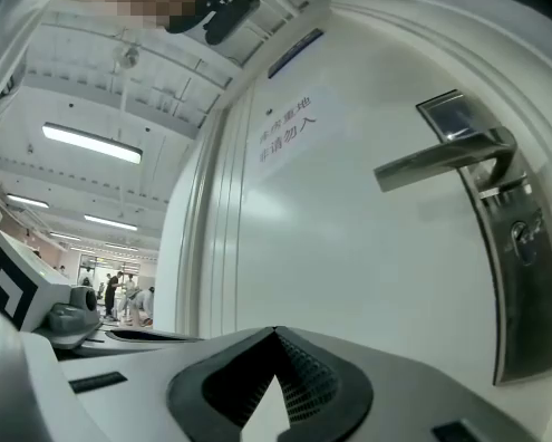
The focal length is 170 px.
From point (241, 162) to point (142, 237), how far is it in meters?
5.151

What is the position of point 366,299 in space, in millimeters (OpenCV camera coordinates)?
(106, 88, 166)

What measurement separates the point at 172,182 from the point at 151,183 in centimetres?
42.4

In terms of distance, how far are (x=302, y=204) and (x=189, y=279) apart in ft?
1.736

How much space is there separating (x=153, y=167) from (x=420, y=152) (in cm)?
289.8

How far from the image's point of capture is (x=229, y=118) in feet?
2.944

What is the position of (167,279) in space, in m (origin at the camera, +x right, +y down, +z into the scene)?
(-0.626, 0.321, 0.824)

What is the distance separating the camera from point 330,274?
212 mm

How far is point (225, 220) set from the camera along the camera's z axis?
20.38 inches

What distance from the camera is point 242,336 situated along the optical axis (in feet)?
0.276

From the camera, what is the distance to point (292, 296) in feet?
0.808

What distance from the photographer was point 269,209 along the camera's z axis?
1.177 ft

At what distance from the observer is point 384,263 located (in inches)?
6.53

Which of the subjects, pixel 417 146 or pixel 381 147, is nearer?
pixel 417 146

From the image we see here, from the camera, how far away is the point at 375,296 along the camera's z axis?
160 mm

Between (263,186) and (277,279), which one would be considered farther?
(263,186)
